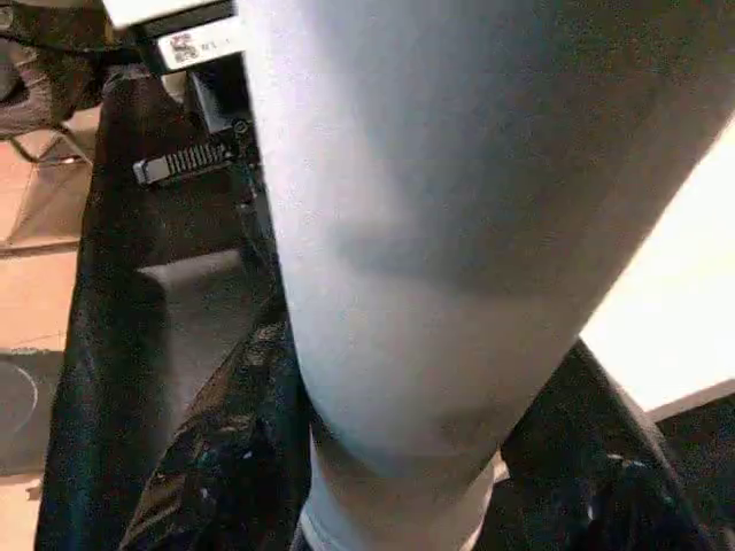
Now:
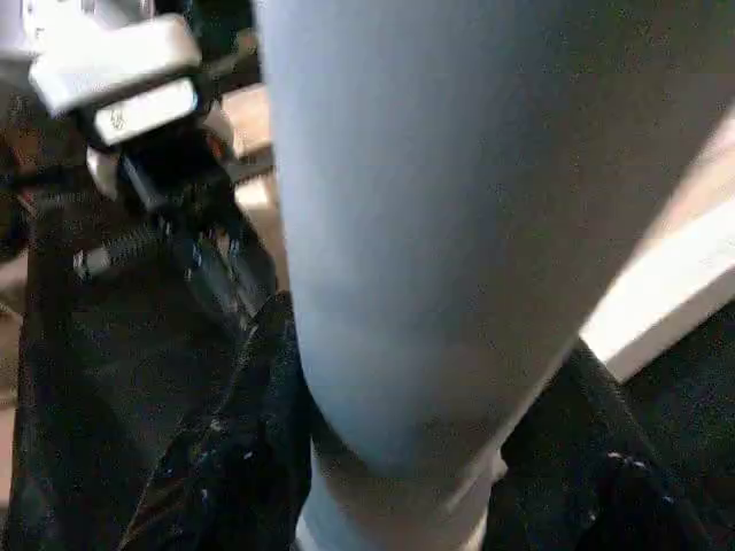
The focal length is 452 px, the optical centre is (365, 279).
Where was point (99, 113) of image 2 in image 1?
[166, 40]
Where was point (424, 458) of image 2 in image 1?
on the gripper
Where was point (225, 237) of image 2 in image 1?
hidden
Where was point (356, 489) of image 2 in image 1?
on the gripper
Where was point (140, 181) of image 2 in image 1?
[205, 103]
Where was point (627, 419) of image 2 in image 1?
on the gripper
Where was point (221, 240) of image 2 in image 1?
hidden
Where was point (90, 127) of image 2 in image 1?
[155, 54]
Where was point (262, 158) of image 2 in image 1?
hidden
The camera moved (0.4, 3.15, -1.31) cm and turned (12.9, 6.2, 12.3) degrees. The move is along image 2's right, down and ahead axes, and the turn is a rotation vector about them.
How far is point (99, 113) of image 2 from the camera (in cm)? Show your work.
Same point in image 1: (166, 40)
Lens distortion: small
Without the rotation = (166, 40) rotated by (-12.9, -6.2, -12.3) degrees = (87, 198)
Shift in y = 198 - 113 = 85 px
Pixels from centre = 198 - 279 = -81 px
Depth = (focal length * move down - pixels from centre * move ahead) / shift = (452 * 3.15 - (-81) * (-1.31)) / 85 = (1423.8 - 106.11) / 85 = 1317.69 / 85 = 15.5 cm
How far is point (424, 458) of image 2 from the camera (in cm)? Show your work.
Same point in image 1: it moves with the camera, so can't triangulate
Depth ~ 7.6 cm
